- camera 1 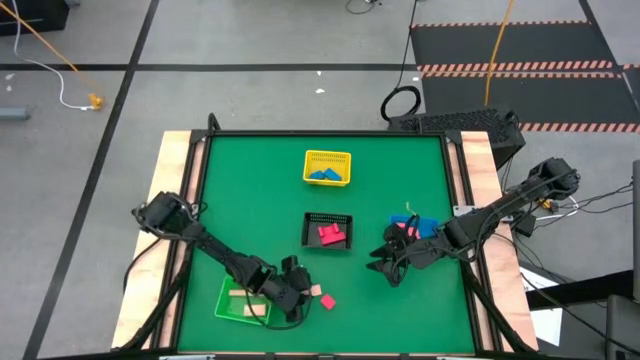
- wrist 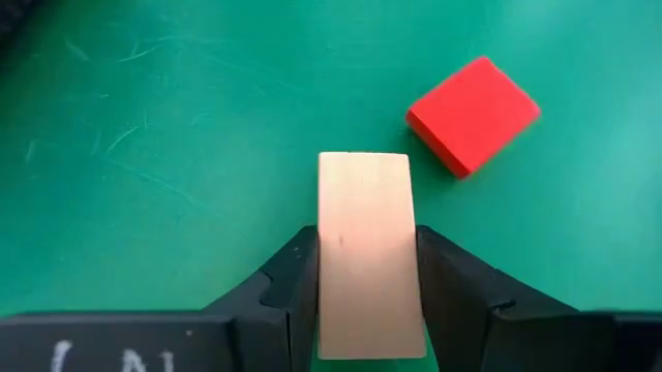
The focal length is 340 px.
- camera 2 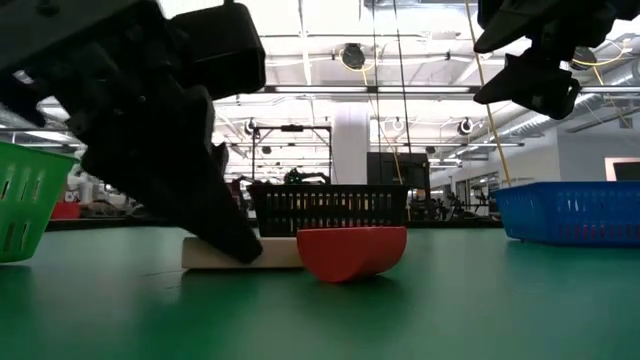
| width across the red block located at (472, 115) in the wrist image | 0.033 metres |
